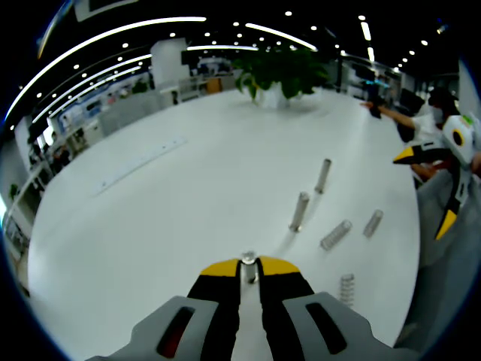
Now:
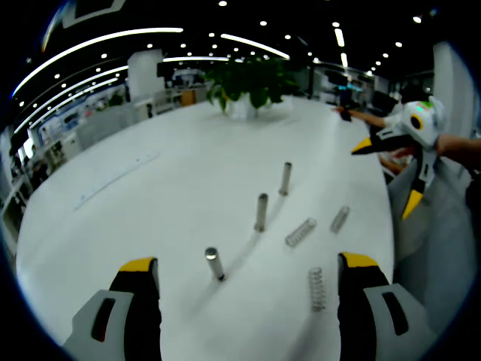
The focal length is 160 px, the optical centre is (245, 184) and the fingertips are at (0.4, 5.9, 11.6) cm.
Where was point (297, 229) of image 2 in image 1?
[332, 231]
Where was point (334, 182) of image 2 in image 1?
[368, 183]
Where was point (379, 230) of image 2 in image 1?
[408, 238]
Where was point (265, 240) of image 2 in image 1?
[300, 240]
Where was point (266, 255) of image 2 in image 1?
[301, 257]
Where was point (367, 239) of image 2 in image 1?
[396, 246]
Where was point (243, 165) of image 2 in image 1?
[276, 157]
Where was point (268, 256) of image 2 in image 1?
[303, 258]
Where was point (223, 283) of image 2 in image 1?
[254, 285]
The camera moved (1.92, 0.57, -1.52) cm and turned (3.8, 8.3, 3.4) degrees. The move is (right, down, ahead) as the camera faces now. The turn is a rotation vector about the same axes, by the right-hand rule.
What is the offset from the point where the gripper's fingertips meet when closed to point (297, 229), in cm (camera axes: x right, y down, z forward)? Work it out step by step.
Match in image 1: (332, 231)
Lens distortion: too large to triangulate
Depth by eye ≈ 19.6 cm
Right of the camera ≈ 6.8 cm
Down from the camera ≈ 5.8 cm
From the fingertips = (right, down, depth) - fingertips = (6.8, 5.8, 19.6) - (0.4, 5.9, 11.6) = (6.4, -0.1, 8.0) cm
If I closed now, would that point be between the fingertips? no
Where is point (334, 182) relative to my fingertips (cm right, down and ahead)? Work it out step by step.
Match in image 1: (368, 183)
Lens distortion: too large to triangulate
Depth by eye ≈ 29.4 cm
Right of the camera ≈ 18.5 cm
Down from the camera ≈ -0.4 cm
From the fingertips = (right, down, depth) - fingertips = (18.5, -0.4, 29.4) - (0.4, 5.9, 11.6) = (18.1, -6.3, 17.8) cm
If I closed now, would that point be between the fingertips? no
